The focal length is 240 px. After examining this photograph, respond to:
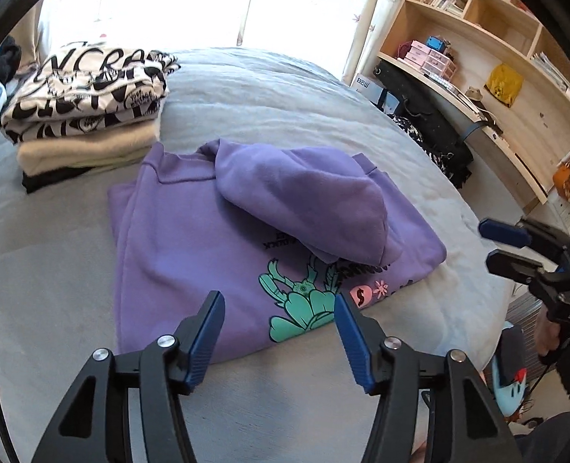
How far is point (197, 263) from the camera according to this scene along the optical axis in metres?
0.227

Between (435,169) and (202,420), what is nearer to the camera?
(202,420)

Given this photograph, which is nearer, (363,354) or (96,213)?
(363,354)

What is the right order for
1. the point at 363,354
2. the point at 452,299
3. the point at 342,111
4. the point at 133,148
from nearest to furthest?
the point at 363,354 < the point at 133,148 < the point at 452,299 < the point at 342,111

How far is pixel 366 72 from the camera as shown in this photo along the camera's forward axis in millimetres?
1207

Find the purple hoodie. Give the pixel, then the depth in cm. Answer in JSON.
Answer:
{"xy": [186, 245], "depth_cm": 23.5}

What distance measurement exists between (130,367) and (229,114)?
505mm

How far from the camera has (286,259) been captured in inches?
10.37

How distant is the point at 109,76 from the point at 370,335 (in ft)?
1.410

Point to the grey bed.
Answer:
[48,245]

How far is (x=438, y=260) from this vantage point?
0.372m

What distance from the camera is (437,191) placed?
594 mm

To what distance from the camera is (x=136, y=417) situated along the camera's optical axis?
4.90 inches

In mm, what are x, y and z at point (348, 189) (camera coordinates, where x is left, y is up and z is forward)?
(-59, 39, 213)

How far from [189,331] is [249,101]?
578 millimetres

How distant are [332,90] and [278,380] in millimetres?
931

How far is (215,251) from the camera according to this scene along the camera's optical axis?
24.3 centimetres

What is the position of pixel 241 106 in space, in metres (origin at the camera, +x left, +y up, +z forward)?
(0.100, 0.297, 0.500)

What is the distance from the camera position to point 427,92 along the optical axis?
97.9 cm
